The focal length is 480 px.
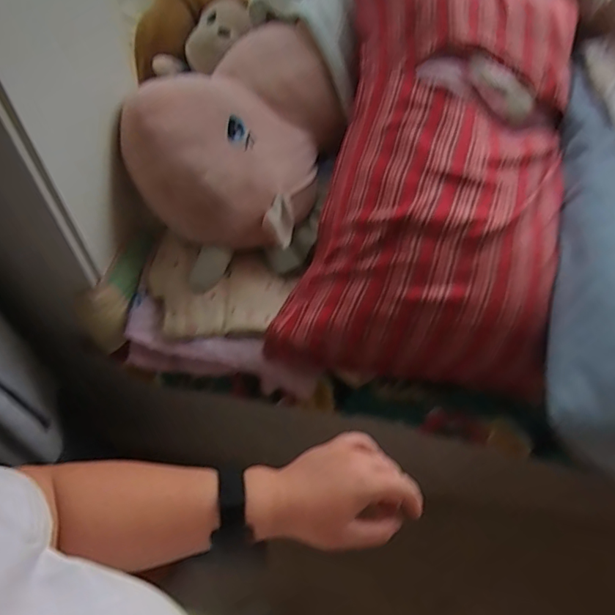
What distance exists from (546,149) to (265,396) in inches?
21.51

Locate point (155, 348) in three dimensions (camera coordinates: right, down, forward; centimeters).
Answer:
(-23.1, 6.2, 71.9)

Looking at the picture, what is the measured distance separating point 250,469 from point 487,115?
580 mm

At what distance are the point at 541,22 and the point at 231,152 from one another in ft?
1.67

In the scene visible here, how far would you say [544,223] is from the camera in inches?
26.06

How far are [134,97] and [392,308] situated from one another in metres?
0.45

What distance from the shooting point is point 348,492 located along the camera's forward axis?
0.41 meters

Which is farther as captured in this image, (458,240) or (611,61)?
(611,61)

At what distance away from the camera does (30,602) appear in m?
0.21

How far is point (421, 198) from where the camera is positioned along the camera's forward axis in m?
0.62

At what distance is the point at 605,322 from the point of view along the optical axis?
1.821 feet

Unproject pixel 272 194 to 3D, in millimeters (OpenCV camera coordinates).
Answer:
(-53, -166, 709)

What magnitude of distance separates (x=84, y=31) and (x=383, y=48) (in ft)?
1.44

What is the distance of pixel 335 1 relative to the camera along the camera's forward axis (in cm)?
77.2

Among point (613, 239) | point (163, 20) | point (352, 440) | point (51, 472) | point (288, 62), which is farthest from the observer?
point (163, 20)

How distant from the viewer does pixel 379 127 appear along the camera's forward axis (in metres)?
0.68

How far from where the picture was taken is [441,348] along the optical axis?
2.120 ft

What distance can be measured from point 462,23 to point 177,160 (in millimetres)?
439

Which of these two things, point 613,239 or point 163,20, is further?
point 163,20

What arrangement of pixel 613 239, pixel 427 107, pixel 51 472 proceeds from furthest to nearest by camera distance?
pixel 427 107
pixel 613 239
pixel 51 472

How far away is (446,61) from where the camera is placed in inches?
26.56

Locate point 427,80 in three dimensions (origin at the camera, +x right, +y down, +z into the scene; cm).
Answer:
(16.4, -31.1, 67.3)
